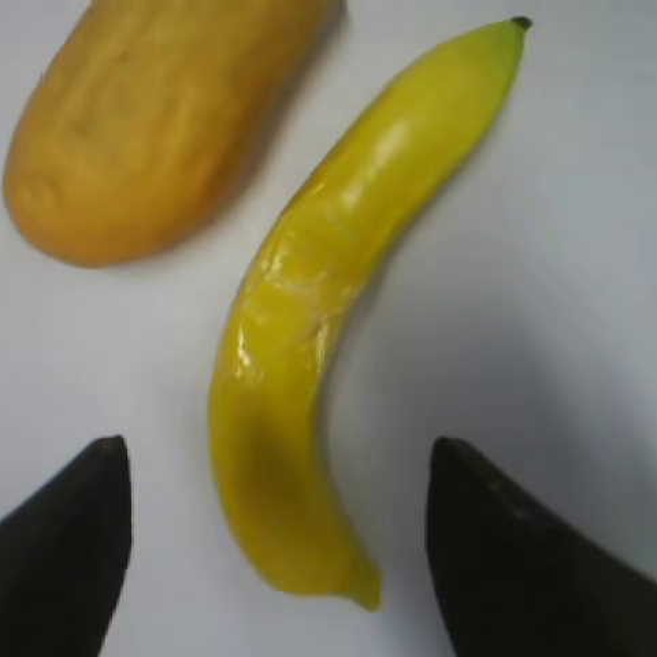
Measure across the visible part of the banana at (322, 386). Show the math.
Physical size ≈ 14.9 cm
Opposite edges: (271, 585), (405, 69)
Size in the image = sqrt((405 - 271)^2 + (585 - 69)^2) = 533 px
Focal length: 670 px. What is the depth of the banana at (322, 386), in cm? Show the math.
Depth = focal length * physical size / size in the image = 670 * 14.9 / 533 = 18.7 cm
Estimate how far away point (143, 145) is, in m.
0.162
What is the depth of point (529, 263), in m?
0.190
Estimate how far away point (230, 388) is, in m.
0.183
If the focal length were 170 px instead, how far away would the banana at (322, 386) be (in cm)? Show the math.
Depth = focal length * physical size / size in the image = 170 * 14.9 / 533 = 4.8 cm
